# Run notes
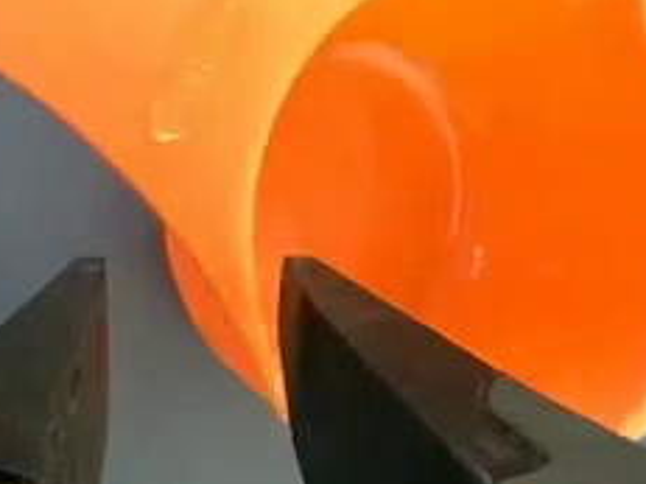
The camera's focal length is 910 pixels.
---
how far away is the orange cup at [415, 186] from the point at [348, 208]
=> 1.2 cm
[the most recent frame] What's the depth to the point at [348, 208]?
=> 15.1 cm
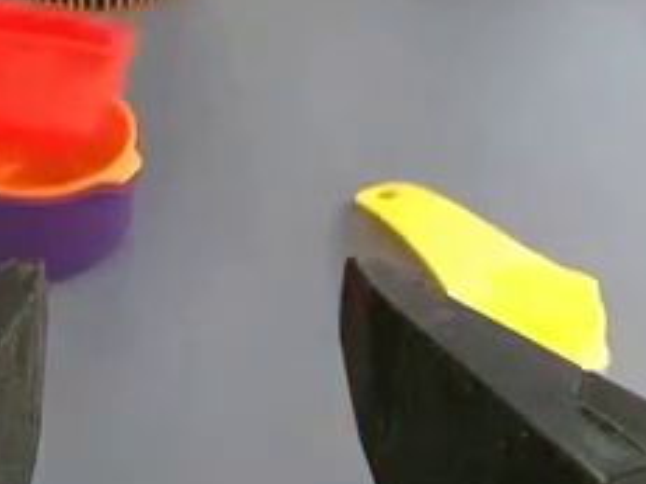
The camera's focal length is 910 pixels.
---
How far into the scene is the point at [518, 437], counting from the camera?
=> 7.6 cm
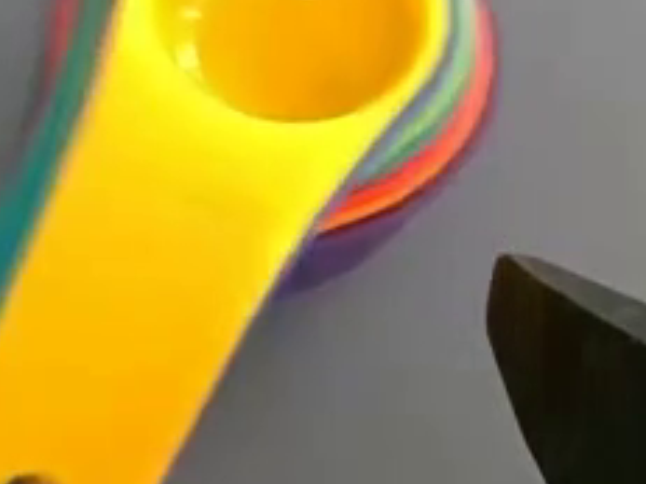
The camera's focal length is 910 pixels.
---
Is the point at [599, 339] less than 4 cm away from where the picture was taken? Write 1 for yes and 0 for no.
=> 0
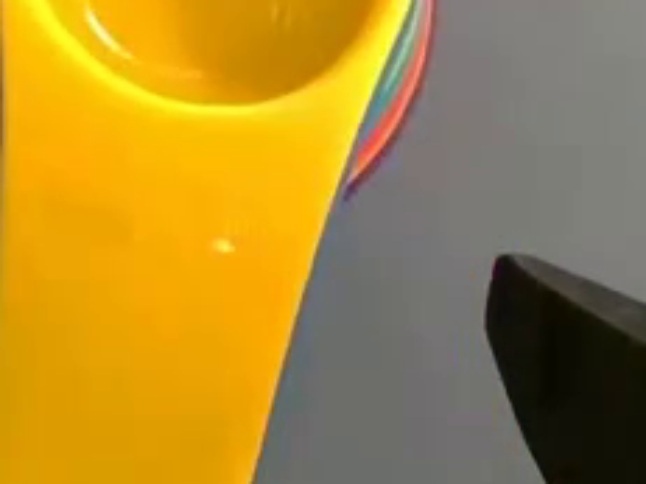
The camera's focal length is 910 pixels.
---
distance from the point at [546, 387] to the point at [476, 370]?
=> 9.5 cm
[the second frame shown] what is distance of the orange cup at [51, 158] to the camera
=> 33.7 cm
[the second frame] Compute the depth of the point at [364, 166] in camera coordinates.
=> 45.3 cm
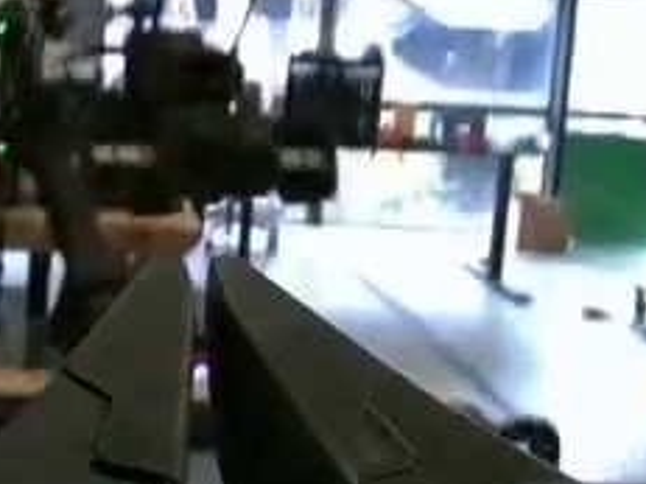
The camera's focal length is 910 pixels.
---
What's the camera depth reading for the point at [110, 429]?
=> 6.6 cm
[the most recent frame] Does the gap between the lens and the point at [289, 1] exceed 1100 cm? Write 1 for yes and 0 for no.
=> 0
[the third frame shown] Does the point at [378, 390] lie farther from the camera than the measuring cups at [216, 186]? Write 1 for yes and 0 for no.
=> 1
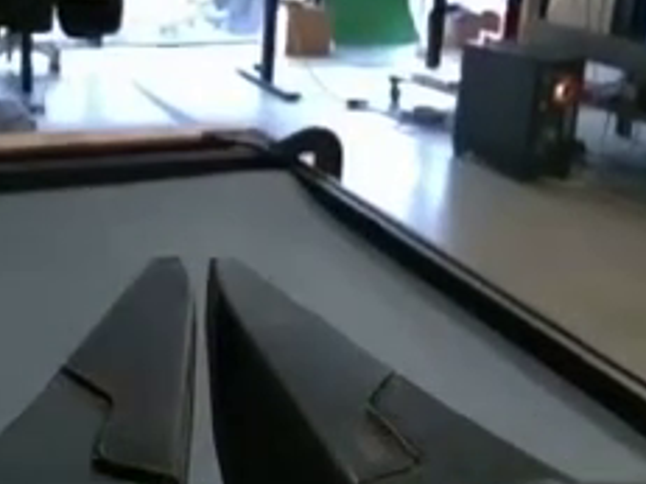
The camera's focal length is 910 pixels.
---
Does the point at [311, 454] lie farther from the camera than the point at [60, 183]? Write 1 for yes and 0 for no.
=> 0
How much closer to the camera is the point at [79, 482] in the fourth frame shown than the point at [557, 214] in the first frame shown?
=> 4.9 cm
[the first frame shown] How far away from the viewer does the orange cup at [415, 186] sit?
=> 15.4 cm
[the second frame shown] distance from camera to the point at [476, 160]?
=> 46.5 cm
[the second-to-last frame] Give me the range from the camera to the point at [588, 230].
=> 504.0 cm
